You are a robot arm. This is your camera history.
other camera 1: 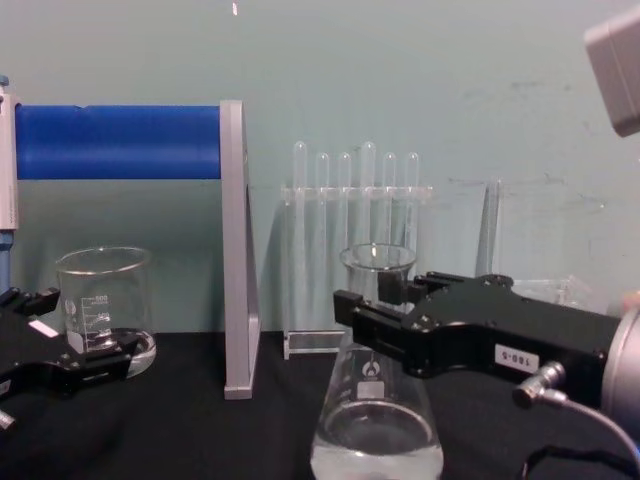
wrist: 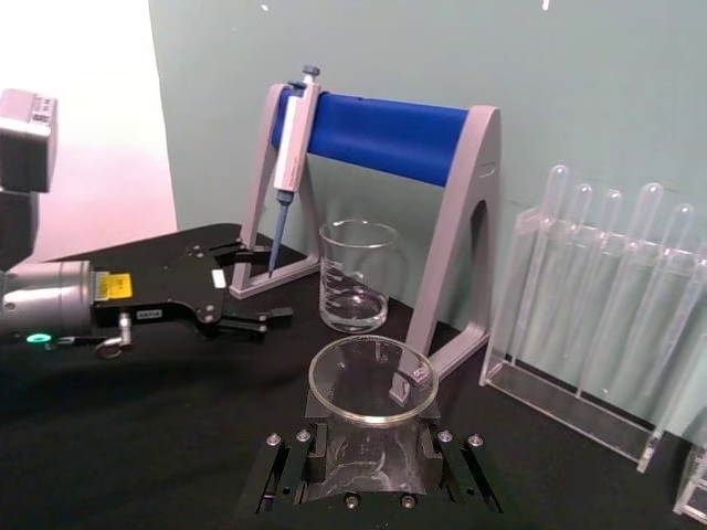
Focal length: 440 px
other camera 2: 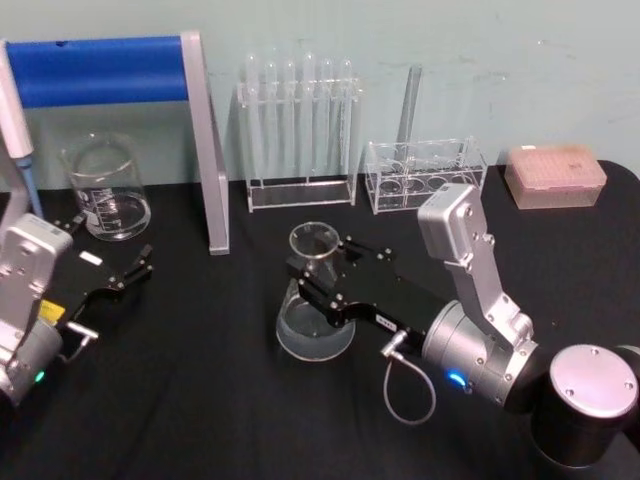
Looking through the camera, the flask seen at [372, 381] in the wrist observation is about 18.0 centimetres away.
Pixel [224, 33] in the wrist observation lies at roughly 71.4 centimetres from the camera.
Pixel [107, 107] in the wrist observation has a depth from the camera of 86.8 centimetres.
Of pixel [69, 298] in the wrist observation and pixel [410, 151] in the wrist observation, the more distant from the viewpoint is pixel [410, 151] in the wrist observation.
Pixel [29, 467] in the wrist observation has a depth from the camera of 33.5 centimetres.
